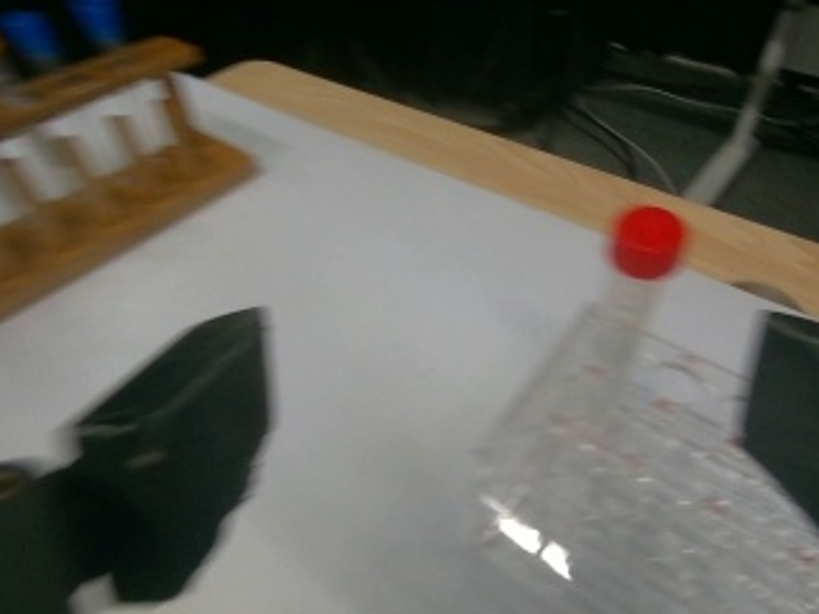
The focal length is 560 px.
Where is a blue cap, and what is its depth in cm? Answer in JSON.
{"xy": [101, 26], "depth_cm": 31.9}
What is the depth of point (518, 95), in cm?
155.9
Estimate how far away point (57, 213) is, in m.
0.347
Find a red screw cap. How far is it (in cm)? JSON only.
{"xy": [648, 234], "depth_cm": 15.2}
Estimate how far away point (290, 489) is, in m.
0.238
